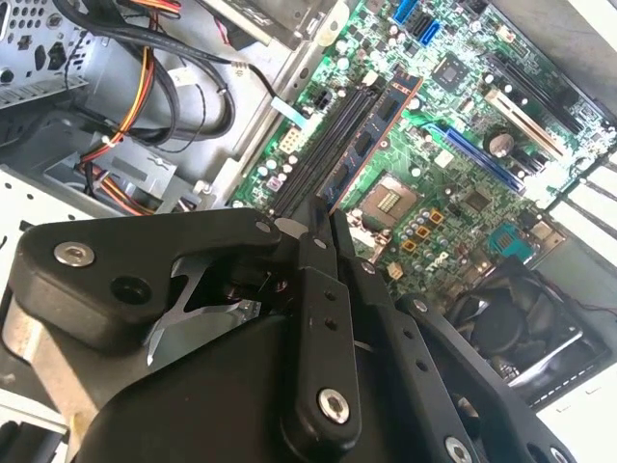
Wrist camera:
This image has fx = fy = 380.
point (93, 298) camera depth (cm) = 6.3
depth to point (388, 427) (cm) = 7.0
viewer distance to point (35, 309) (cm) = 6.4
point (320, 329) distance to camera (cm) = 7.8
